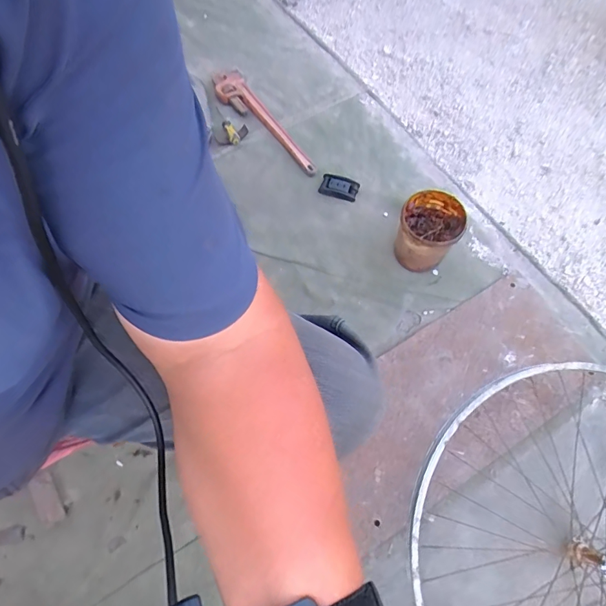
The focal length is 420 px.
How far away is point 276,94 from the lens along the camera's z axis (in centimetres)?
111.2

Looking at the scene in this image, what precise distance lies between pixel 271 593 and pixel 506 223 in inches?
36.75

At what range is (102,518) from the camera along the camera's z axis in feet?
2.363

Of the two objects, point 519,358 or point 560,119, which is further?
point 560,119

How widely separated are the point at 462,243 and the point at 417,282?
143mm

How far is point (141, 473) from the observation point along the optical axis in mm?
752

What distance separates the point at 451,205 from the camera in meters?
0.832

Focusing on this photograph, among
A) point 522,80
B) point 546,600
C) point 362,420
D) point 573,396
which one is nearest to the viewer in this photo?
point 362,420

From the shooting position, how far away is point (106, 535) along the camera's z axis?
71.2 centimetres

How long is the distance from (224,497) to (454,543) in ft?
1.982

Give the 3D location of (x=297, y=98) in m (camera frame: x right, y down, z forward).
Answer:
(-0.014, -0.525, 1.088)

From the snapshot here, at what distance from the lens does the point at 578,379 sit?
78.7cm

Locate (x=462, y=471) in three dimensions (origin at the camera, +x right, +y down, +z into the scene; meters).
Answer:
(0.281, 0.297, 0.744)

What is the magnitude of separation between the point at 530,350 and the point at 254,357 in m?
0.734

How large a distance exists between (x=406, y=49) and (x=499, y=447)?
104.6cm

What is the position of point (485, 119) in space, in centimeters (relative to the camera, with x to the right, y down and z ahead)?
(47.0, -47.1, 109.0)

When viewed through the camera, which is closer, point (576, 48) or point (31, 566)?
point (31, 566)

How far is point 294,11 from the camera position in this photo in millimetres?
1239

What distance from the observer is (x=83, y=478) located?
2.423 ft

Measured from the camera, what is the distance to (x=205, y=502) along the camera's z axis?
23.9 cm

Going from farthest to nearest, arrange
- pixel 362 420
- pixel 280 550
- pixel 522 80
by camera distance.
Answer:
pixel 522 80 → pixel 362 420 → pixel 280 550

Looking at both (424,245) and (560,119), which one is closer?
(424,245)

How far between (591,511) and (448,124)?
0.904 metres
